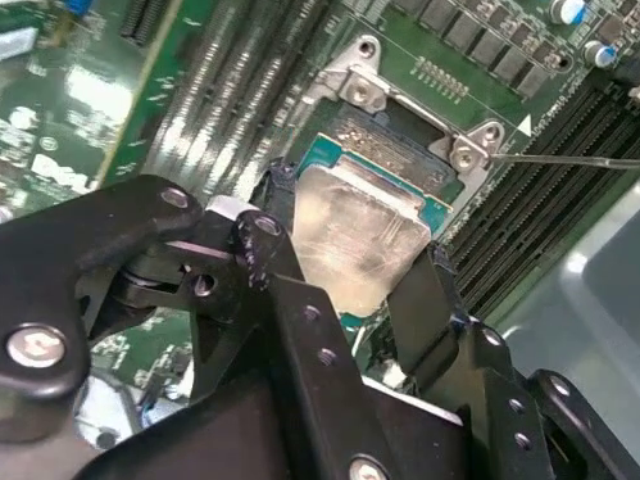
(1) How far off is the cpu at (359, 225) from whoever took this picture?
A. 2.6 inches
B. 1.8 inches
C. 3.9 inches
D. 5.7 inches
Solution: D. 5.7 inches
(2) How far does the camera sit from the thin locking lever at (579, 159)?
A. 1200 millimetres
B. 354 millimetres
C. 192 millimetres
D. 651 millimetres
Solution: C. 192 millimetres
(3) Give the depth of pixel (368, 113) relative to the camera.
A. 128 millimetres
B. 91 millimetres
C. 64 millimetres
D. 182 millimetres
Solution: D. 182 millimetres
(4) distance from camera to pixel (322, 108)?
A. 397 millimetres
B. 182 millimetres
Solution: B. 182 millimetres
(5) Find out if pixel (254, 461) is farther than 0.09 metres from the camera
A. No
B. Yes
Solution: A. No
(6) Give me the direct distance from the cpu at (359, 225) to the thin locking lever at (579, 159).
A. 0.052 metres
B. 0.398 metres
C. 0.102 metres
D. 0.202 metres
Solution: C. 0.102 metres
